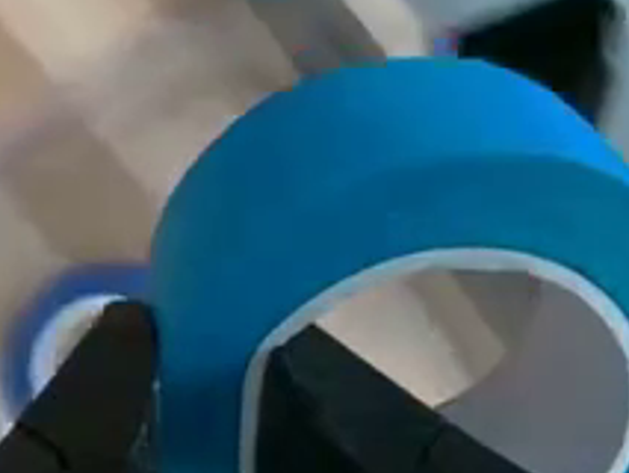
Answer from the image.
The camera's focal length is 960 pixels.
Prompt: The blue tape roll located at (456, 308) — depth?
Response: 32.7 centimetres

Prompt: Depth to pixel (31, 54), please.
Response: 28.8 centimetres

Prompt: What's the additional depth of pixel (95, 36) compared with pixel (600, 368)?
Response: 18.5 centimetres

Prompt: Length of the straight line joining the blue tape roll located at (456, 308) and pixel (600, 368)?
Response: 21.9 centimetres

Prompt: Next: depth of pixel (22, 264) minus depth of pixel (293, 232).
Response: 20.1 centimetres

